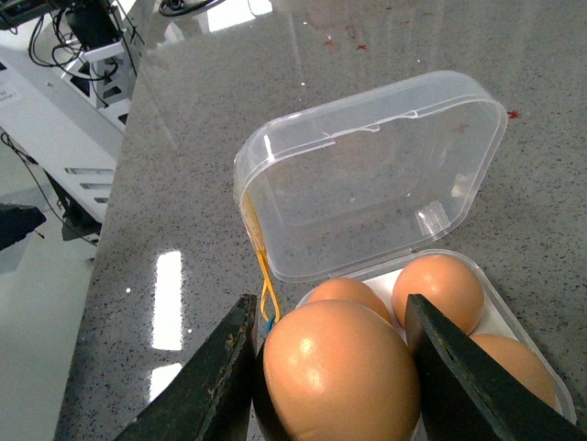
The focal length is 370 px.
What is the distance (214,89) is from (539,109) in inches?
14.24

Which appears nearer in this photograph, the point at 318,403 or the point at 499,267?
the point at 318,403

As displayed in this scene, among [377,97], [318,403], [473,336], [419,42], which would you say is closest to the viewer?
[318,403]

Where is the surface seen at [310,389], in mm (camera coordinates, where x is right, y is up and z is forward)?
(3, -34, 74)

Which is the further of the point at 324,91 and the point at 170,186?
the point at 324,91

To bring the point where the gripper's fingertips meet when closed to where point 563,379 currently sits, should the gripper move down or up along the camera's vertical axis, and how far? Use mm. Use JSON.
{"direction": "down", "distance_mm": 55}

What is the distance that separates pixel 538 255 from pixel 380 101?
17.4cm

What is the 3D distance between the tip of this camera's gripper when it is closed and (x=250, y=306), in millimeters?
21

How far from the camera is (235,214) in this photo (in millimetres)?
307

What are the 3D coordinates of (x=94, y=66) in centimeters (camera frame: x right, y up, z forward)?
(-56.8, 45.1, 103.1)

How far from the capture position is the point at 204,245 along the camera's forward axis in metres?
0.290

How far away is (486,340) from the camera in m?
0.146

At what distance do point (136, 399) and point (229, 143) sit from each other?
250mm

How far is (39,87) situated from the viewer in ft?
3.406

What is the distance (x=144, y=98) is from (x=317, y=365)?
506 millimetres

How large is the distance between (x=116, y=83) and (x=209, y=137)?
2.846 feet

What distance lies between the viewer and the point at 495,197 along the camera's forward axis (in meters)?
0.265

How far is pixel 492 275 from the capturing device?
0.225 meters

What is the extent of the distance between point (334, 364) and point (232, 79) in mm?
468

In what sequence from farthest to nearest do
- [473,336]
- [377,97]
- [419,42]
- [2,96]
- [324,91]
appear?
[2,96] → [419,42] → [324,91] → [473,336] → [377,97]

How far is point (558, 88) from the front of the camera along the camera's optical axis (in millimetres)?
334

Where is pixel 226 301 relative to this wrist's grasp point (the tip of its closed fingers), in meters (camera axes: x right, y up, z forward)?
(-0.055, -0.030, 0.150)

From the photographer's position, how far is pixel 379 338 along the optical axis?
81 mm

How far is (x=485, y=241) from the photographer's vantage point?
0.793 ft

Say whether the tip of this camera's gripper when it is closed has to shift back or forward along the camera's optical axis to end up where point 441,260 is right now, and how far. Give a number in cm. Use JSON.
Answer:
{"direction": "forward", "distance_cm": 7.2}

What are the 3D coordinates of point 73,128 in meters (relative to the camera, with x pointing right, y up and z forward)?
(-0.689, 0.302, 1.130)

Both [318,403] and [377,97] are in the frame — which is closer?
[318,403]
